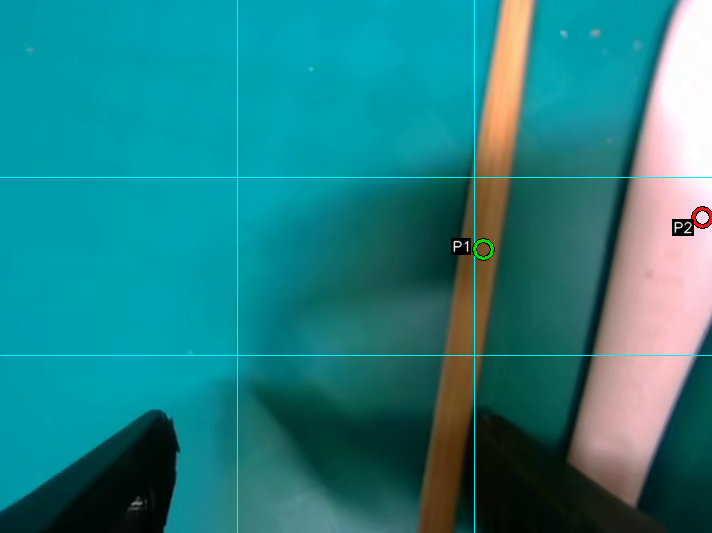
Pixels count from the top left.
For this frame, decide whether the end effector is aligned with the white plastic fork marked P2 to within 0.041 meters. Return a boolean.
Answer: False
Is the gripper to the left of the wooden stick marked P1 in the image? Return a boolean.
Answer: True
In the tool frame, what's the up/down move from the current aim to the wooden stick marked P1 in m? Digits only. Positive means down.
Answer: -0.031
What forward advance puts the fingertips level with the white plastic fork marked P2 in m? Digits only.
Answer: 0.009
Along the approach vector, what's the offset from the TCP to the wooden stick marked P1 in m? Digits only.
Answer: 0.023
